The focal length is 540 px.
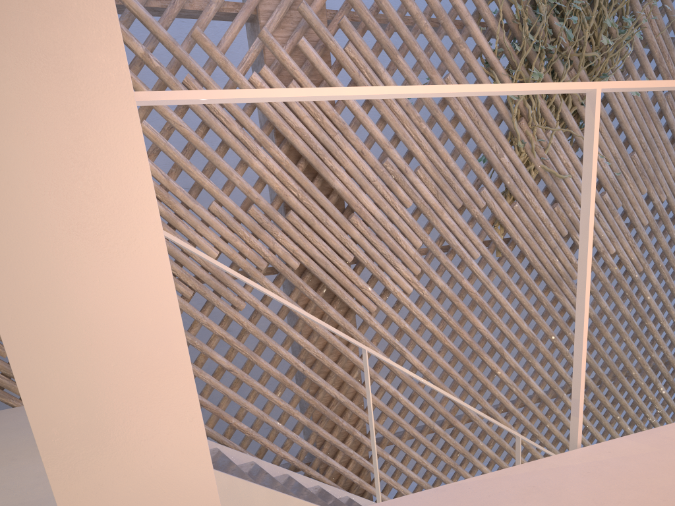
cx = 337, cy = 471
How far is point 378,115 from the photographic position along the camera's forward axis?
3339 millimetres

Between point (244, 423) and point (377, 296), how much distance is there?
1748mm

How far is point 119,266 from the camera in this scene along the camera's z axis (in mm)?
469

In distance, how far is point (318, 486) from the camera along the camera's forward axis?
2.19 meters

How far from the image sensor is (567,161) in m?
2.35

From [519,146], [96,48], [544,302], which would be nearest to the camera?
[96,48]

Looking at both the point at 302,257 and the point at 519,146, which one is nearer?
the point at 302,257

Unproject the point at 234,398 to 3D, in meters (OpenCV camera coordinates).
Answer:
(-0.37, -0.26, 1.97)

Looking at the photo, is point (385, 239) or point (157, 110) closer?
point (157, 110)

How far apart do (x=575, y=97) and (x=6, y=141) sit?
260cm

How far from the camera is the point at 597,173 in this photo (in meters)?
2.46

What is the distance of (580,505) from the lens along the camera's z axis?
676 mm

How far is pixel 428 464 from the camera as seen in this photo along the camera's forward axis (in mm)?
2474

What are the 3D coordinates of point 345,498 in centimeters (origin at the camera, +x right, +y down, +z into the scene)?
(3, 11, 226)

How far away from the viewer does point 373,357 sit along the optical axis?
3.83 m

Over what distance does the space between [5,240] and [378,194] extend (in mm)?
1826

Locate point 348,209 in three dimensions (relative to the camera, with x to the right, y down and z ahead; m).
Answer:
(0.04, -0.98, 2.03)

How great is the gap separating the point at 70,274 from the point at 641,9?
298cm

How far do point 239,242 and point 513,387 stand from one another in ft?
4.72

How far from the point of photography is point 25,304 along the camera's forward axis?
454mm

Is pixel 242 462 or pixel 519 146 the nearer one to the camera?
pixel 242 462

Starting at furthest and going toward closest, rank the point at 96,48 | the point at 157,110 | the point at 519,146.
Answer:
the point at 519,146 > the point at 157,110 > the point at 96,48

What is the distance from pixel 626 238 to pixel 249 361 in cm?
200
